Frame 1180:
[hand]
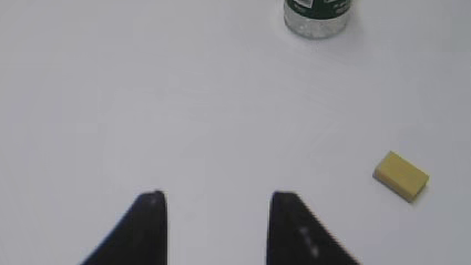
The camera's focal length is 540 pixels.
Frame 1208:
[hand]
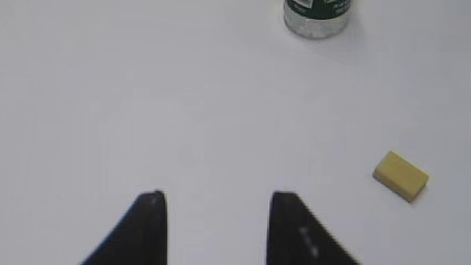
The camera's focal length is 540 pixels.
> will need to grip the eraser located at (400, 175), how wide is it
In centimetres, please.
In reality, the eraser located at (400, 175) is 2.3 cm wide.
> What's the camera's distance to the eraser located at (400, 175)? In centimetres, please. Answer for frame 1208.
The camera sees the eraser located at (400, 175) at a depth of 38.5 cm.
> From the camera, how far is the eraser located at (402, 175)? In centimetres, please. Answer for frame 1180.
The eraser located at (402, 175) is at a depth of 38.5 cm.
